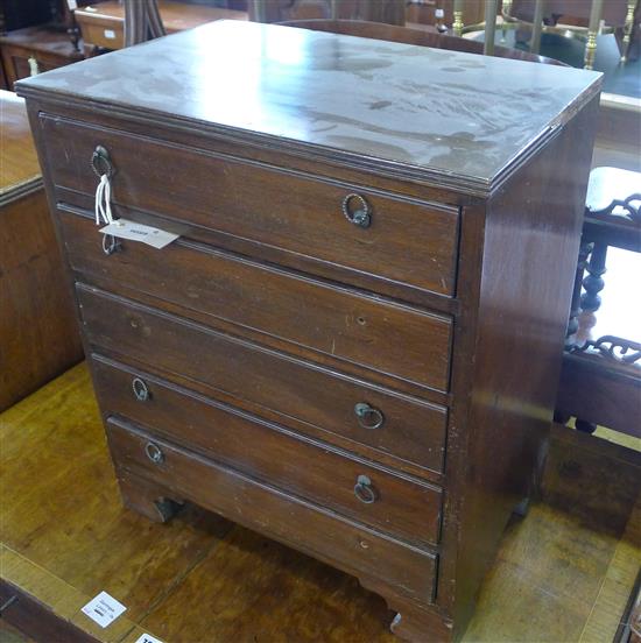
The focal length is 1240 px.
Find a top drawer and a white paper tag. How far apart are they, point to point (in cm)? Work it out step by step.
Top drawer: at (265, 205), depth: about 126.2 cm
White paper tag: at (140, 233), depth: about 135.0 cm
Offset in the image plane: about 14.1 cm
Depth offset = 135.0 - 126.2 = 8.8 cm
Distance = sqrt(offset in the image plane^2 + depth offset^2) = sqrt(14.1^2 + 8.8^2) = 16.6 cm
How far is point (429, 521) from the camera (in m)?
1.356
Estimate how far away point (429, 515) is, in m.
1.352
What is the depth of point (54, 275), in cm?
193.3
